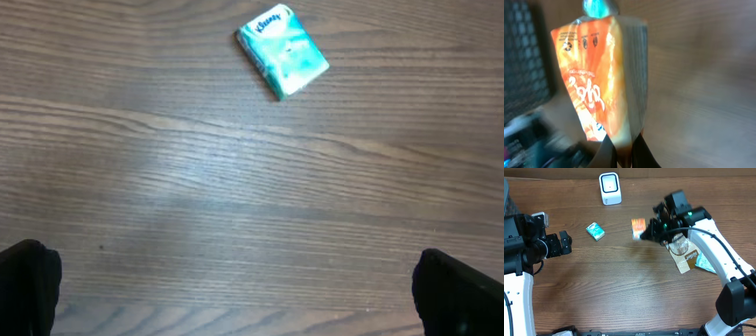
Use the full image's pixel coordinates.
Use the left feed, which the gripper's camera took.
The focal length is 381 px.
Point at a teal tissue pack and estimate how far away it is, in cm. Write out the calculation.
Location: (283, 51)
Opposite edges: (259, 17), (305, 85)
Apparent span = √((305 − 259)² + (85 − 17)²) = 82 px
True span ≈ 7.4 cm
Distance from the camera = focal length × true span ÷ apparent span = 381 × 7.4 ÷ 82 = 34.4 cm
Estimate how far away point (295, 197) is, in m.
0.353
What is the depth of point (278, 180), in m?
0.351
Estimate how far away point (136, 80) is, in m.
0.334
